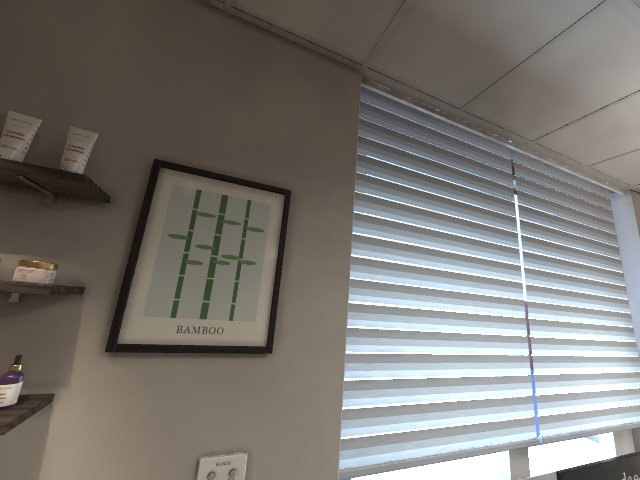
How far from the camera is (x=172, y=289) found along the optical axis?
2.493ft

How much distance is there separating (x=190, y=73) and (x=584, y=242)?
2.549 m

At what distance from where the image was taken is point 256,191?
0.907 m

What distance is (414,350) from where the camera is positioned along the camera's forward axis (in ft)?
3.727

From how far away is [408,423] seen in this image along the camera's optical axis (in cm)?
106.2

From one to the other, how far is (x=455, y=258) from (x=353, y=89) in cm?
96.3

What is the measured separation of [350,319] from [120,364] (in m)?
0.751

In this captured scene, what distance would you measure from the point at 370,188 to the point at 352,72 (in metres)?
0.539

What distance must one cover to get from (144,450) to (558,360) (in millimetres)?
1999

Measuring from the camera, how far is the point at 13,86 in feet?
2.357

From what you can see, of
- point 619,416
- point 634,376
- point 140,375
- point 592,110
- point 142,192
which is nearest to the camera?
point 140,375

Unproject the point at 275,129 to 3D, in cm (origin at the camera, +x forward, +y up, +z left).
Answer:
(99.3, 42.5, 17.1)

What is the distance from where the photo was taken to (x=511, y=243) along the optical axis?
1.513m

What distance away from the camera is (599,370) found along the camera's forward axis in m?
1.604

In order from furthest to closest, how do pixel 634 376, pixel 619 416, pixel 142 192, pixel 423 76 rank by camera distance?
pixel 634 376 > pixel 619 416 > pixel 423 76 > pixel 142 192

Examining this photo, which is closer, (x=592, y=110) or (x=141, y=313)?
(x=141, y=313)

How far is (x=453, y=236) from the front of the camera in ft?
4.428

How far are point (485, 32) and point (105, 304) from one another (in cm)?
160.0

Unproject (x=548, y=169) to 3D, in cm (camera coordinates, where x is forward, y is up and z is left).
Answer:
(180.7, 49.3, -159.9)

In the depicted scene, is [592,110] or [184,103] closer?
[184,103]

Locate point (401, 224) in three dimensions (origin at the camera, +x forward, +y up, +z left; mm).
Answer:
(1237, 74, -390)

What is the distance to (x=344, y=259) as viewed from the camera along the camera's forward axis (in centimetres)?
100.1

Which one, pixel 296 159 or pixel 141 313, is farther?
pixel 296 159
